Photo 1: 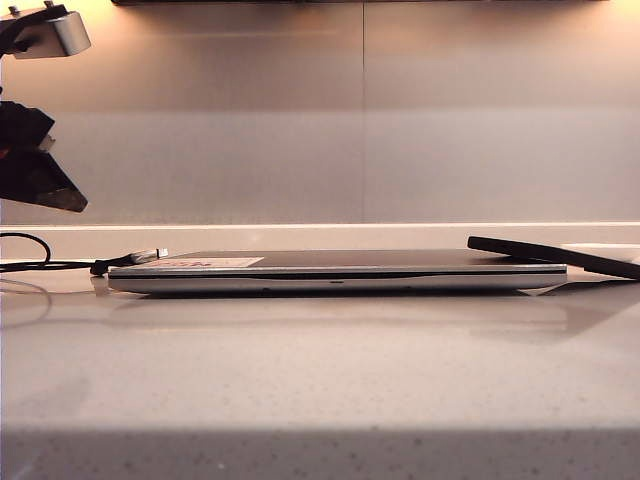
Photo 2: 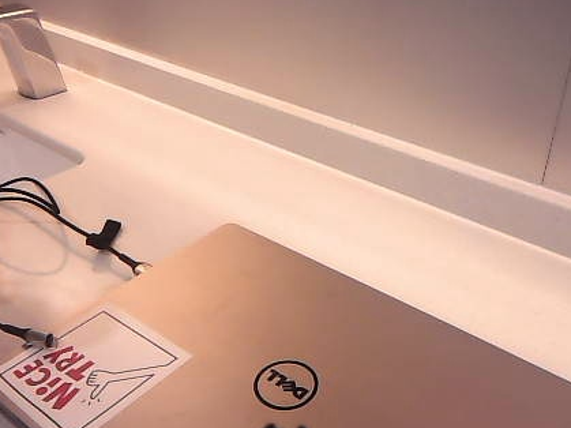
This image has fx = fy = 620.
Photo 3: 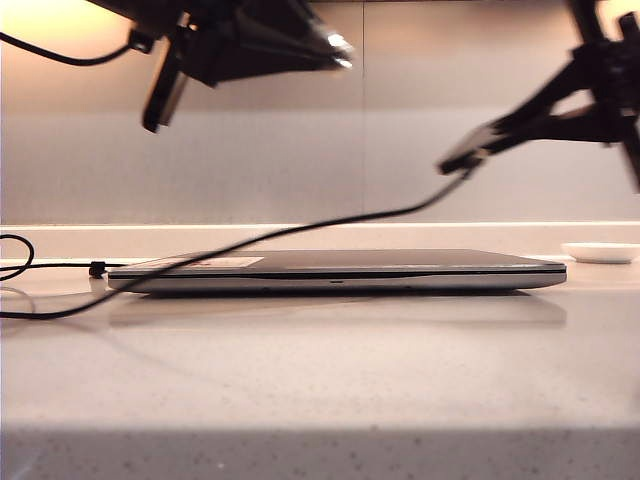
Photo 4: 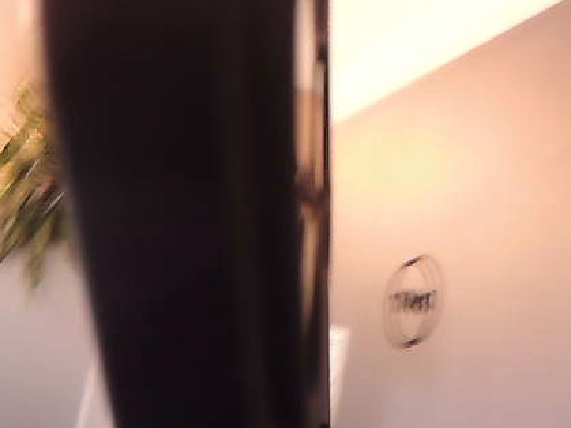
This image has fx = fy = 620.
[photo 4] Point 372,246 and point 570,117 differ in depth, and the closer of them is point 570,117.
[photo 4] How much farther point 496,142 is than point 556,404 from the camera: 2.2 inches.
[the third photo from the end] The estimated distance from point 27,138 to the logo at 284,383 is 20.0 inches.
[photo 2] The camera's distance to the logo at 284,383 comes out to 15.5 inches.
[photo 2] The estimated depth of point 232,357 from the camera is 16.3 inches.
